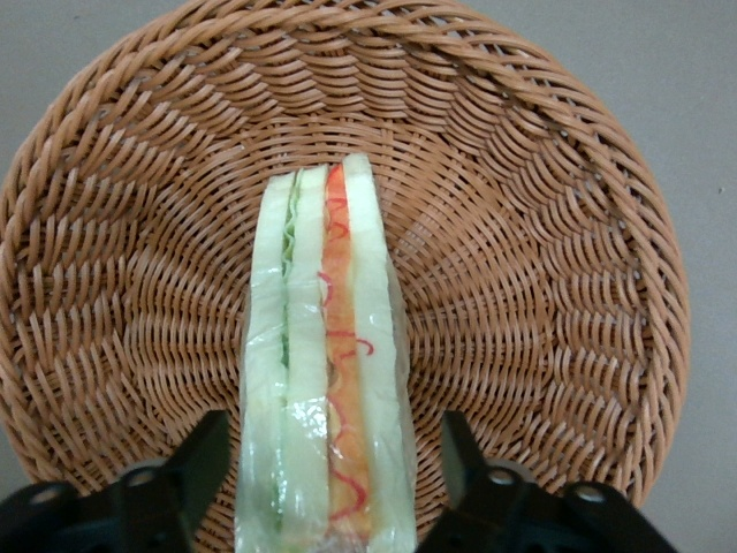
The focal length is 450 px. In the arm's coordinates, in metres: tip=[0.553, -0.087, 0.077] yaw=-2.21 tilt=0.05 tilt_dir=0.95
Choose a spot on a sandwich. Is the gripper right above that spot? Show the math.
Sandwich: pixel (326, 370)
Going straight down, the gripper lands at: (338, 425)
Gap right in the picture ≈ -0.001 m
Gap up in the picture ≈ 0.029 m
Picture right, in the arm's axes = (cos(yaw), sin(yaw)) = (cos(-2.21), sin(-2.21)) = (-0.597, -0.803)
Picture up, in the arm's axes = (-sin(yaw), cos(yaw)) = (0.803, -0.597)
Move = gap right · picture right + gap up · picture up = -0.001 · (-0.597, -0.803) + 0.029 · (0.803, -0.597) = (0.024, -0.017) m
New position = tip + move = (0.553, -0.087) + (0.024, -0.017) = (0.577, -0.104) m
Distance to move = √(0.024² + (-0.017)²) = 0.029 m
Lined up (within 0.02 m)? 0.029 ≥ 0.02, so no
